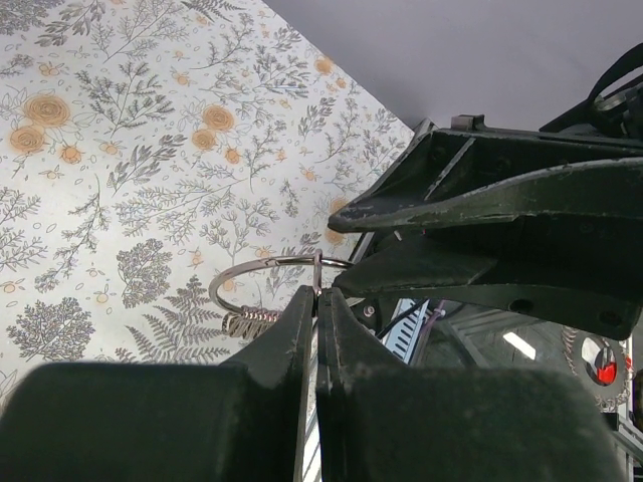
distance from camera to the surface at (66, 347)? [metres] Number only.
0.340
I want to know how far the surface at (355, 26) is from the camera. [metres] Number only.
0.636
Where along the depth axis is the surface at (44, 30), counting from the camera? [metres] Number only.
0.434
